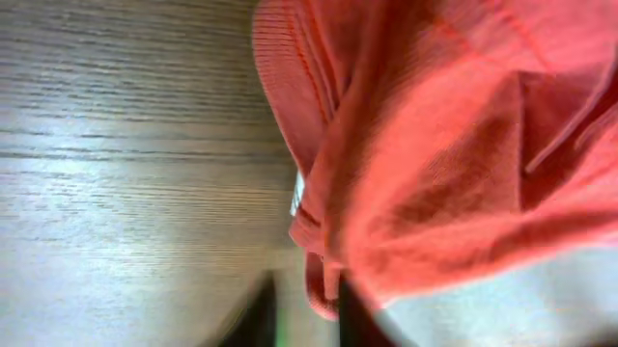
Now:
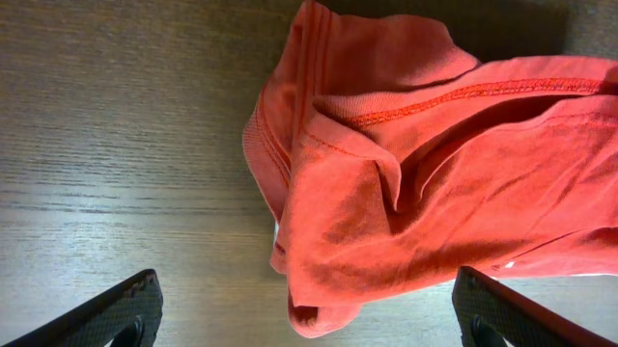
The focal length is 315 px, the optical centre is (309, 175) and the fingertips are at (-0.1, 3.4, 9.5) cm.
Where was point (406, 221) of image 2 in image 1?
[544, 188]
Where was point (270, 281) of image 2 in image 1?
[281, 249]
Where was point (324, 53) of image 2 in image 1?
out of view
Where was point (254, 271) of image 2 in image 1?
[260, 237]
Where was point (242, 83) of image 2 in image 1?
out of view
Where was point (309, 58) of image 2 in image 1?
out of view
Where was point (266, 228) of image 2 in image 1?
[281, 183]
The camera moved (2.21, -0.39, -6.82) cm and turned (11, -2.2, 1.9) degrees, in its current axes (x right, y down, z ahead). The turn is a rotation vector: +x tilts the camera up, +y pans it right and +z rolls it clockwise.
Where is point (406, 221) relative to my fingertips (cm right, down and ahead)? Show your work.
Same point in image 1: (544, 188)
Lens distortion: small
With the camera's turn undone = (544, 188) rotated by (-11, 2.2, -1.9) degrees = (571, 243)
Parallax in x = 571 - 406 = 165 px
Pixels from centre = 571 - 309 = 262 px
Depth = (focal length · move right - pixels from centre · move ahead) / parallax = (315 · 2.21 - 262 · (-6.82)) / 165 = (696.15 - (-1786.84)) / 165 = 2482.99 / 165 = 15.0 cm
Right of the camera = (x - centre x) · depth / focal length = (406 - 309) · 15.0 / 315 = 4.6 cm
Down from the camera = (y - centre y) · depth / focal length = (221 - 175) · 15.0 / 315 = 2.2 cm
Offset = (right, down, depth) - fingertips = (4.6, 2.2, 15.0) - (-0.1, 3.4, 9.5) = (4.7, -1.2, 5.5) cm
Between the fingers? no
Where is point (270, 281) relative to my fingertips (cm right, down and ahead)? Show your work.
Same point in image 1: (281, 249)
Lens distortion: small
With the camera's turn undone = (281, 249) rotated by (-11, 2.2, -1.9) degrees = (295, 317)
Parallax in y = 317 - 281 = 36 px
Pixels from centre = 317 - 175 = 142 px
Depth = (focal length · move down - pixels from centre · move ahead) / parallax = (315 · (-0.39) - 142 · (-6.82)) / 36 = (-122.85 - (-968.44)) / 36 = 845.59 / 36 = 23.5 cm
Right of the camera = (x - centre x) · depth / focal length = (270 - 309) · 23.5 / 315 = -2.9 cm
Down from the camera = (y - centre y) · depth / focal length = (281 - 175) · 23.5 / 315 = 7.9 cm
Offset = (right, down, depth) - fingertips = (-2.9, 7.9, 23.5) - (-0.1, 3.4, 9.5) = (-2.8, 4.5, 14.0) cm
Between the fingers? no
